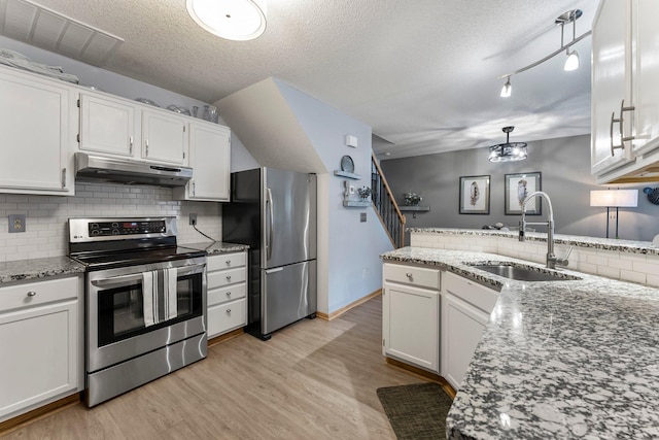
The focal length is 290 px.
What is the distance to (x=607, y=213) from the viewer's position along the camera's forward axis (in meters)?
4.61

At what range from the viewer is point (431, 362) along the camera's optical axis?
2.15m

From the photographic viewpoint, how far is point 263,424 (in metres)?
1.79

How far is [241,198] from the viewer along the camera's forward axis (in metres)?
3.14

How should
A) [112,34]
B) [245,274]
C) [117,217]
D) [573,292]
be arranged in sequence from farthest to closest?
[245,274], [117,217], [112,34], [573,292]

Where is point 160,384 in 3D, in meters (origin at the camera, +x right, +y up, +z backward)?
(-1.27, -1.23, -2.17)

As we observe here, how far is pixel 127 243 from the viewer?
8.50 feet

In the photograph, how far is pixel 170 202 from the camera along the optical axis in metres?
2.99

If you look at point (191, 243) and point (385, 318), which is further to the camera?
point (191, 243)

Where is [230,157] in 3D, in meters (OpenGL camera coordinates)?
(-1.12, 0.71, -3.28)

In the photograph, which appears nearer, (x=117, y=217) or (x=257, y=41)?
(x=257, y=41)

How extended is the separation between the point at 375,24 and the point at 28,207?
2857 mm

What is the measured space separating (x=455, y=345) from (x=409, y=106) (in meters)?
2.68

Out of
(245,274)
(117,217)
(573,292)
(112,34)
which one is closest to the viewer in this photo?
(573,292)

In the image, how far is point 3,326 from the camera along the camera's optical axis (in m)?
1.65

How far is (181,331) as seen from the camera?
2.39 meters

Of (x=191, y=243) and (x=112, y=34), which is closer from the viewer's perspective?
(x=112, y=34)

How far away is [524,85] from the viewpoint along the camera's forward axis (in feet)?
9.52

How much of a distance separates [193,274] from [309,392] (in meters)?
1.33

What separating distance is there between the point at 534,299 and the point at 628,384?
64 cm

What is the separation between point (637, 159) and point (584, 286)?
0.69 metres

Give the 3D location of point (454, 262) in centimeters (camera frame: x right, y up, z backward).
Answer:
(91, -31, -210)

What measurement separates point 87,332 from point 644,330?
2790 mm
